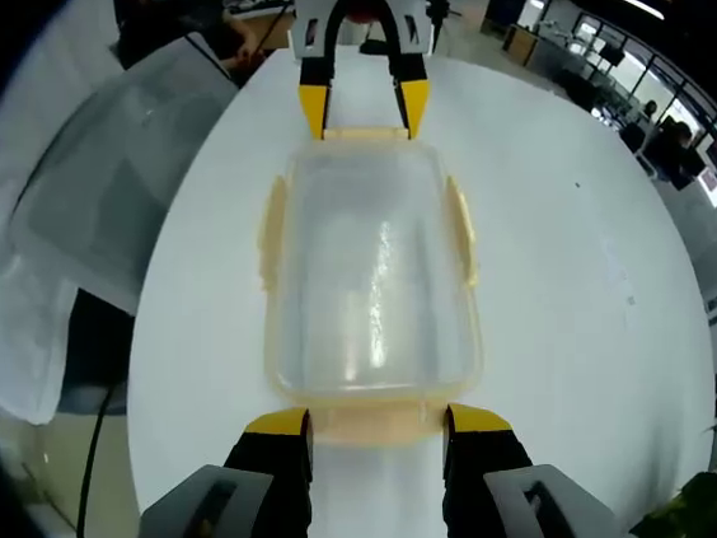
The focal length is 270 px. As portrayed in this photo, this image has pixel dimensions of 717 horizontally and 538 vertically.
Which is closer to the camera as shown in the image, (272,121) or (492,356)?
(492,356)

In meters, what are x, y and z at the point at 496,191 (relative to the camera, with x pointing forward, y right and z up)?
(0.290, 0.167, 0.097)

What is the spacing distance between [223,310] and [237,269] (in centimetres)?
4.1

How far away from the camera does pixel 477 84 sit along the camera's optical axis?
0.458 m

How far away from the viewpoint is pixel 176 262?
22.8cm

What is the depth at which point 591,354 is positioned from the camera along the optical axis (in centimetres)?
20.1

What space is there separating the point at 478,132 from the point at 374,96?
0.177 m

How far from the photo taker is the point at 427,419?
10.3 centimetres

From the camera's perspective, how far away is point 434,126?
0.343m

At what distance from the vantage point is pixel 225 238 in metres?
0.242

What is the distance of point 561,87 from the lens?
8.618 feet

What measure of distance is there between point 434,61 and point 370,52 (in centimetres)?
15.8

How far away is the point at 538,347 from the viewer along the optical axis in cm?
20.5

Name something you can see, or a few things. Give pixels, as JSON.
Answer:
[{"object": "side latches", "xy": [463, 228]}]

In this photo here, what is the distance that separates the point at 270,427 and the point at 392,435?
2.07 inches

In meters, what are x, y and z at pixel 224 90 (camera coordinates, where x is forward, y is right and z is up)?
(0.382, -0.259, 0.338)

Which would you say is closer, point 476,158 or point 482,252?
point 482,252

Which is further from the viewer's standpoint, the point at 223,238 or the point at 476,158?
the point at 476,158
